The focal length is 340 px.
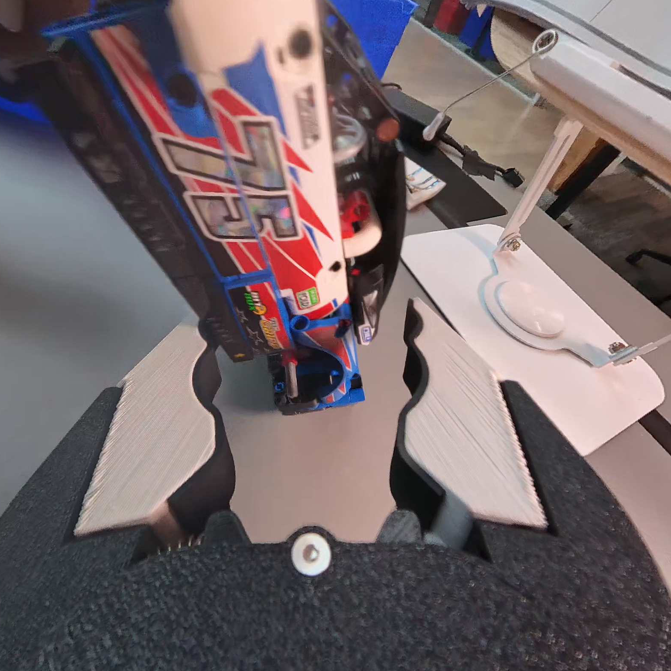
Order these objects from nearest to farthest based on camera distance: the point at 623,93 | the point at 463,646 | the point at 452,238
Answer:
the point at 463,646 < the point at 623,93 < the point at 452,238

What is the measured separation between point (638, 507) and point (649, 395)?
0.11 m

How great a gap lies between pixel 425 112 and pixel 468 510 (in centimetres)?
54.5

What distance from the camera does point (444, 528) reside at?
6.8cm

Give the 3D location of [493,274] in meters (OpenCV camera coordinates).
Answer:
(0.152, -0.059, 0.343)

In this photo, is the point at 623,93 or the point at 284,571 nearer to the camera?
the point at 284,571

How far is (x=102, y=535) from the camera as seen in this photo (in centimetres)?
5.6

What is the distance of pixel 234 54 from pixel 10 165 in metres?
0.32

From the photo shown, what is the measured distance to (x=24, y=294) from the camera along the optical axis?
200 millimetres

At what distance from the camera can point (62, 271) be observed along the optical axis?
215 mm

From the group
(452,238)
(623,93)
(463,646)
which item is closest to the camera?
(463,646)

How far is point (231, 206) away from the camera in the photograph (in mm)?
79

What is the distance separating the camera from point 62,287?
0.21 m

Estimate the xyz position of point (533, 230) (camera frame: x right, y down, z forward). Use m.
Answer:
(0.234, -0.125, 0.425)

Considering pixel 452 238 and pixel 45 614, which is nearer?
pixel 45 614

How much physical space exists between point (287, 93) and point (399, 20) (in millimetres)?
619

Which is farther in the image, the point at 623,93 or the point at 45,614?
the point at 623,93

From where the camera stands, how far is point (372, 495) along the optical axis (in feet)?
0.64

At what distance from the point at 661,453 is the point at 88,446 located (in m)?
0.37

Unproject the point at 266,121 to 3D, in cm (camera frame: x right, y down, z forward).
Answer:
(-1.4, -4.2, 6.6)

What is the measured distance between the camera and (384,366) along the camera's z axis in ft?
0.81

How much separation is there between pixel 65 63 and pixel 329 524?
195 mm

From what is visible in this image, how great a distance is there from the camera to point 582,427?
26.4 centimetres
